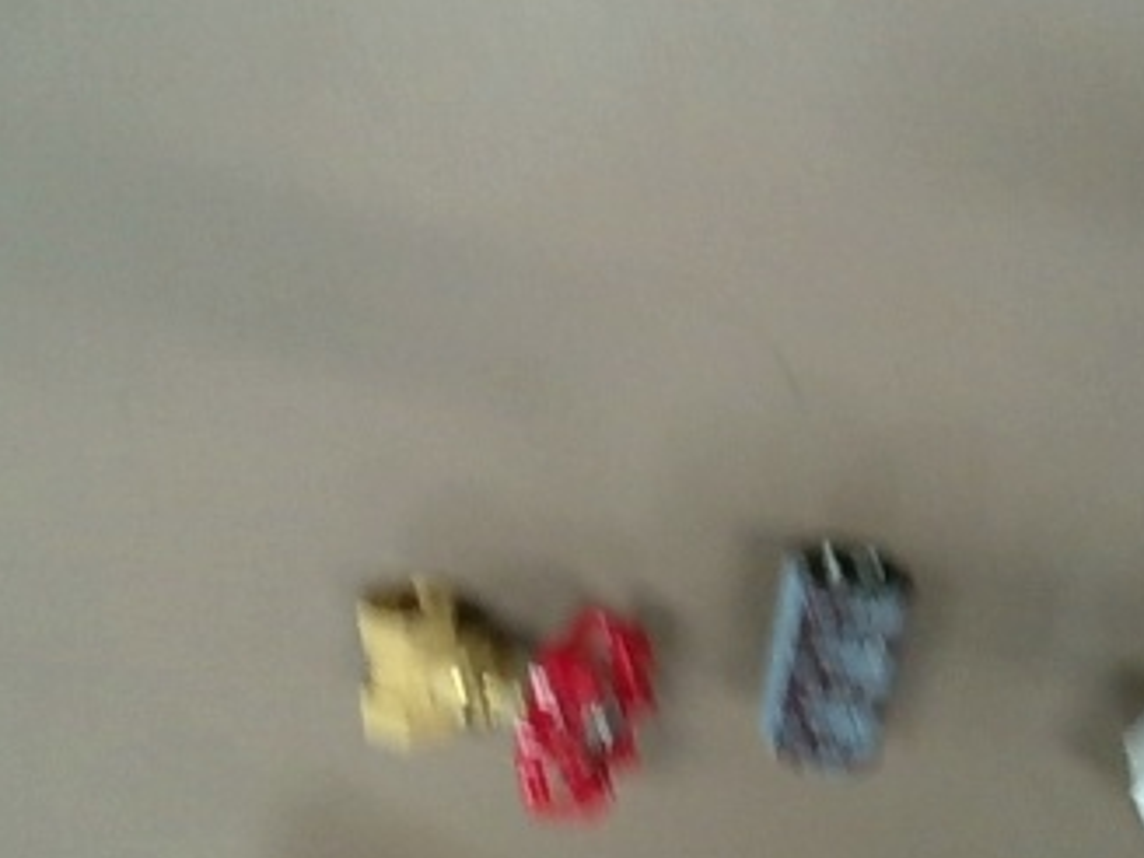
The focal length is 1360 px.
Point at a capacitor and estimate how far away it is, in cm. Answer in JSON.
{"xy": [844, 593], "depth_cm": 30.5}
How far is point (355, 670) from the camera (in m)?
0.366
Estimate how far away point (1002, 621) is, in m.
0.326
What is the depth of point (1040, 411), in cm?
30.8
